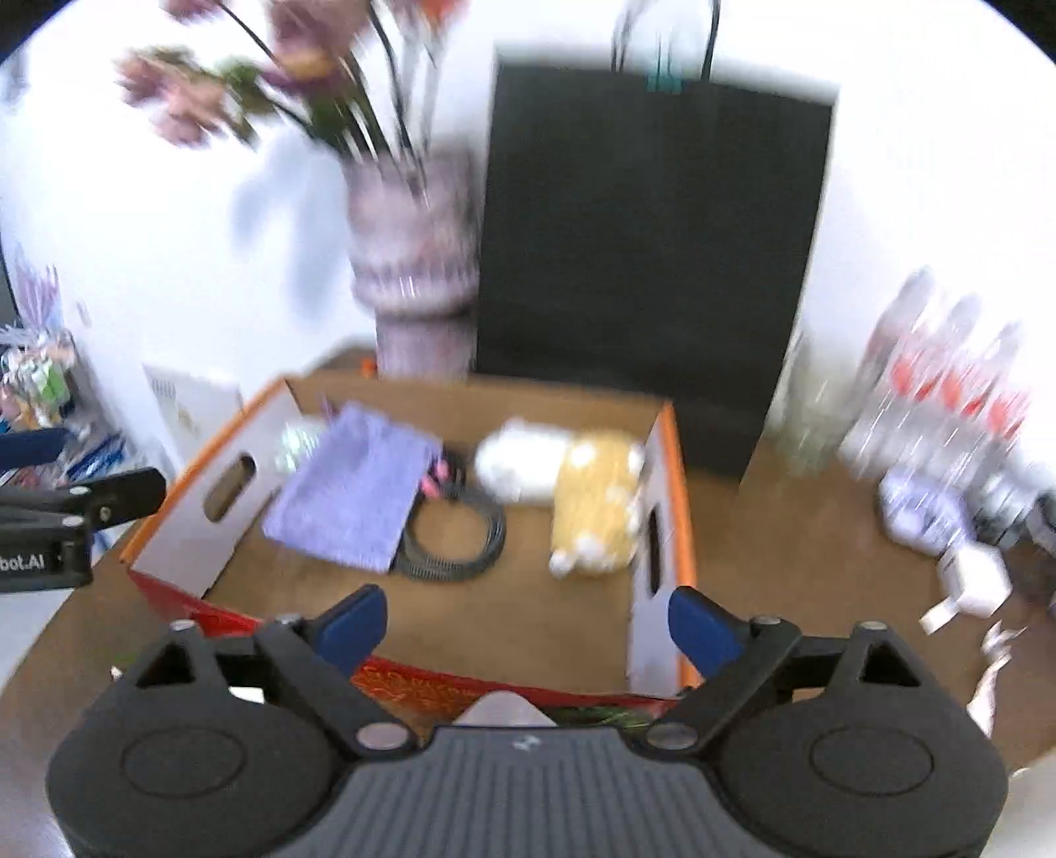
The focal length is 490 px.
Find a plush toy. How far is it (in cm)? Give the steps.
Pixel: (595, 493)
Edge pixels: (554, 502), (641, 508)
Apparent size = √((641 - 554)² + (508 - 502)²) = 87 px
Actual size ≈ 5.6 cm
Depth = focal length × actual size / apparent size = 490 × 5.6 / 87 = 31.5 cm
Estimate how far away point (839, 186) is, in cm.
30.4
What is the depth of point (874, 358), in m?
0.364
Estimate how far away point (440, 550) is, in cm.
32.8
